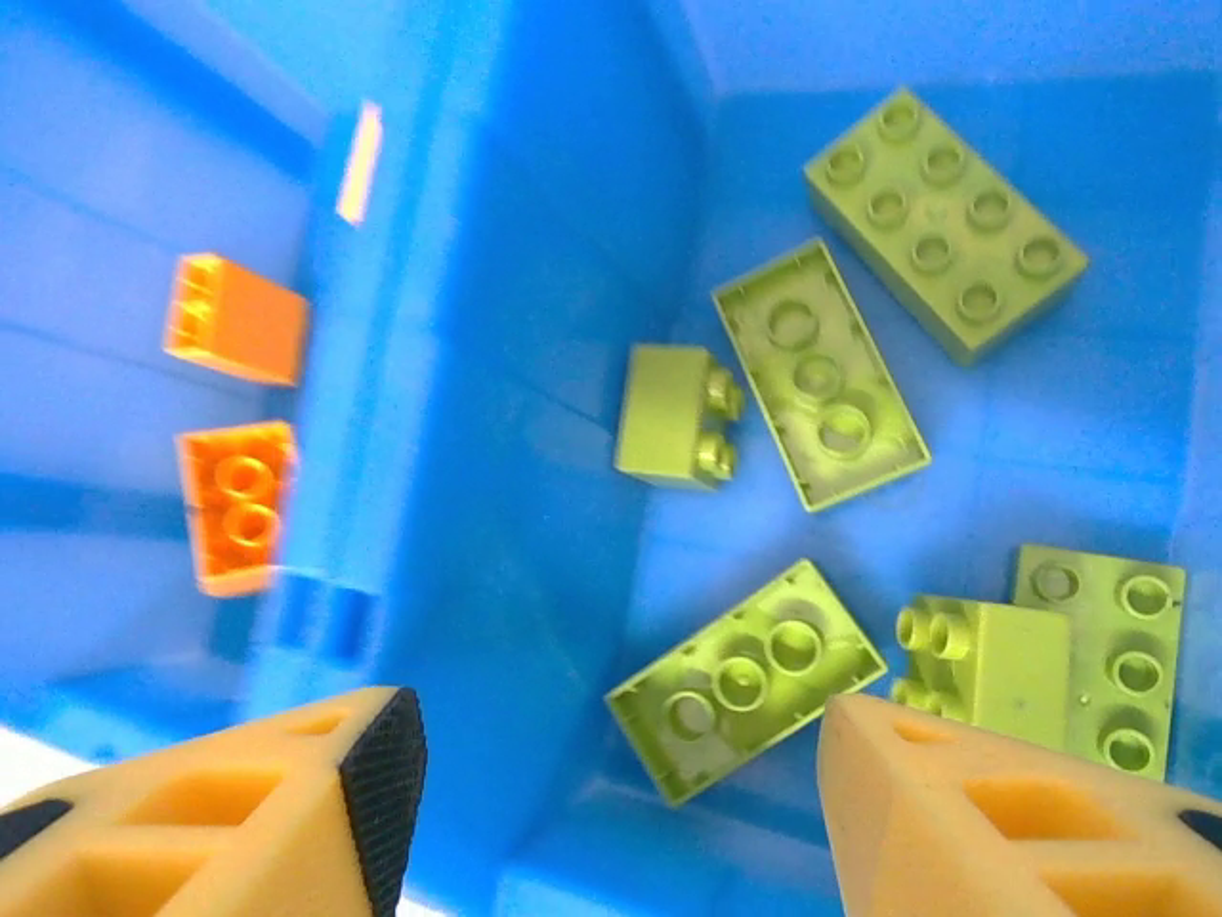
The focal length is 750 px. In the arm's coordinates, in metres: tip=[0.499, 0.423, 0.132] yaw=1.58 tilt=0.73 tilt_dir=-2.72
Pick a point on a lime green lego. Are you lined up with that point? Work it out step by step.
Lime green lego: at (745, 682)
Where the gripper would land if lowered vertically: (748, 668)
Gap right in the image: about -0.002 m
Gap up in the image: about -0.004 m
Image right, in the arm's axes = (cos(yaw), sin(yaw)) = (cos(1.58), sin(1.58)) = (-0.009, 1.000)
Image up, in the arm's axes = (-sin(yaw), cos(yaw)) = (-1.000, -0.009)
Move = gap right * image right + gap up * image up = -0.002 * (-0.009, 1.000) + (-0.004) * (-1.000, -0.009) = (0.004, -0.002) m
Goal = tip + move = (0.499, 0.423) + (0.004, -0.002) = (0.503, 0.421) m
Distance to move = sqrt(0.004^2 + (-0.002)^2) = 0.004 m
Lined up (within 0.02 m)? 0.004 < 0.02, so yes
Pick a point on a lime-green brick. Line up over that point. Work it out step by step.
Lime-green brick: at (986, 660)
Where the gripper would land if lowered vertically: (748, 668)
Gap right in the image: about 0.051 m
Gap up in the image: about 0.005 m
Image right, in the arm's axes = (cos(yaw), sin(yaw)) = (cos(1.58), sin(1.58)) = (-0.009, 1.000)
Image up, in the arm's axes = (-sin(yaw), cos(yaw)) = (-1.000, -0.009)
Move = gap right * image right + gap up * image up = 0.051 * (-0.009, 1.000) + 0.005 * (-1.000, -0.009) = (-0.005, 0.051) m
Goal = tip + move = (0.499, 0.423) + (-0.005, 0.051) = (0.494, 0.474) m
Distance to move = sqrt((-0.005)^2 + 0.051^2) = 0.051 m
Already lined up (within 0.02 m)? 0.051 >= 0.02, so no
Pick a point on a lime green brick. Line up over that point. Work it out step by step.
Lime green brick: at (846, 434)
Where the gripper would land if lowered vertically: (748, 668)
Gap right in the image: about 0.026 m
Gap up in the image: about 0.058 m
Image right, in the arm's axes = (cos(yaw), sin(yaw)) = (cos(1.58), sin(1.58)) = (-0.009, 1.000)
Image up, in the arm's axes = (-sin(yaw), cos(yaw)) = (-1.000, -0.009)
Move = gap right * image right + gap up * image up = 0.026 * (-0.009, 1.000) + 0.058 * (-1.000, -0.009) = (-0.058, 0.025) m
Goal = tip + move = (0.499, 0.423) + (-0.058, 0.025) = (0.441, 0.448) m
Distance to move = sqrt((-0.058)^2 + 0.025^2) = 0.063 m
Already lined up (within 0.02 m)? 0.063 >= 0.02, so no
